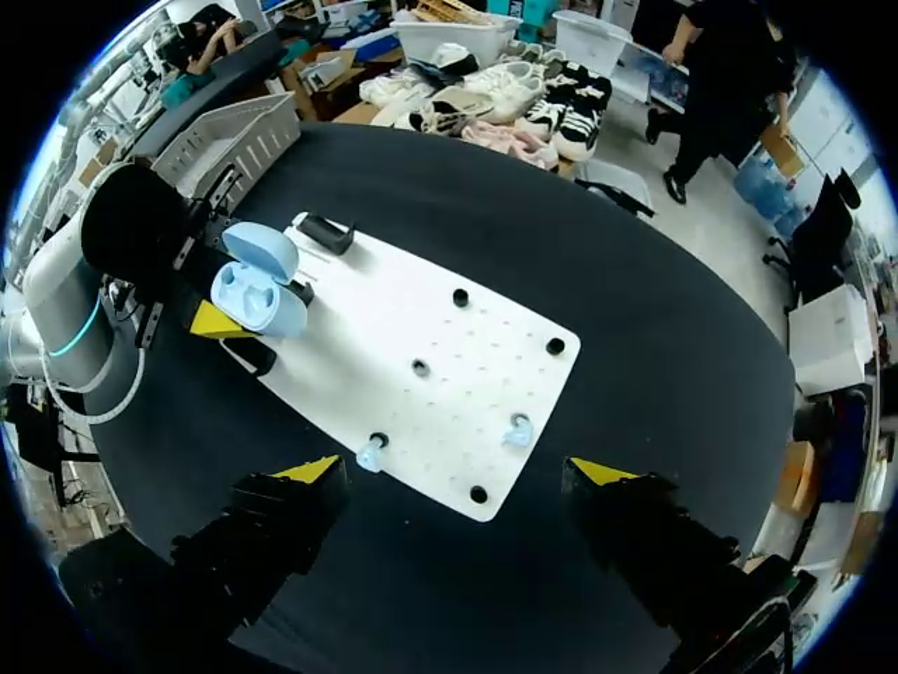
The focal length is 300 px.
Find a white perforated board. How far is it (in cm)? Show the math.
Location: (382, 312)
Endpoints: (356, 451), (447, 270)
Apparent span = sqrt((447 - 356)^2 + (451 - 270)^2) = 203 px
Actual span: about 15.8 cm
Distance from the camera = focal length * actual span / apparent span = 300 * 15.8 / 203 = 23.3 cm
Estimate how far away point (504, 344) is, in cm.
21.9
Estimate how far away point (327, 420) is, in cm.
20.9
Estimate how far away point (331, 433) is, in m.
0.206
